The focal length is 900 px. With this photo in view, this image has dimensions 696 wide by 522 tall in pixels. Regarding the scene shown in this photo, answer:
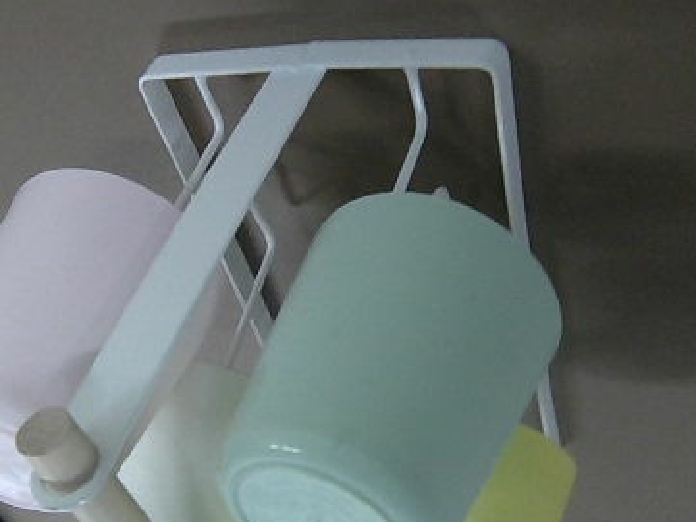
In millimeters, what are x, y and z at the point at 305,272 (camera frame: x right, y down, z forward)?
(-11, 3, 234)

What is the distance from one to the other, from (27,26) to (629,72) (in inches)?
8.49

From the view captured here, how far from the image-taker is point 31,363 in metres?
0.226

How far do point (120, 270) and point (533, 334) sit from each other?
113mm

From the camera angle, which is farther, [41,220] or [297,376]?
[41,220]

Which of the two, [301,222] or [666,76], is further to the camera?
[301,222]

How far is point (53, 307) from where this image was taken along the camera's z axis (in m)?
0.237

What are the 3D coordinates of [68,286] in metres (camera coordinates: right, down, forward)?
(-0.077, 0.007, 0.241)

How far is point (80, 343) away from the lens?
234 millimetres

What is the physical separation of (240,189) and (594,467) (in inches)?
10.00

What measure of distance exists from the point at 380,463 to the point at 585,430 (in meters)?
0.245

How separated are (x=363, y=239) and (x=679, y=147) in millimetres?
120

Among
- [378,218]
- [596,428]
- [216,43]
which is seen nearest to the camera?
[378,218]

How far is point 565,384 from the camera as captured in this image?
0.389m

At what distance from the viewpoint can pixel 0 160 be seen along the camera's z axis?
1.324 ft

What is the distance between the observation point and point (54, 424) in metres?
0.189

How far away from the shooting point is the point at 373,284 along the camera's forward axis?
215mm

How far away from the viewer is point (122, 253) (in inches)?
9.90

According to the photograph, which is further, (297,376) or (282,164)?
(282,164)

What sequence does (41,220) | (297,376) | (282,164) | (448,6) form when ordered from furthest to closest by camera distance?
1. (282,164)
2. (448,6)
3. (41,220)
4. (297,376)

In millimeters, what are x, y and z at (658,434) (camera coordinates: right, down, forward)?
(134, 75, 394)

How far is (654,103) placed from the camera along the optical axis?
28.1cm

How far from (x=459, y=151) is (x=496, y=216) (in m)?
0.031
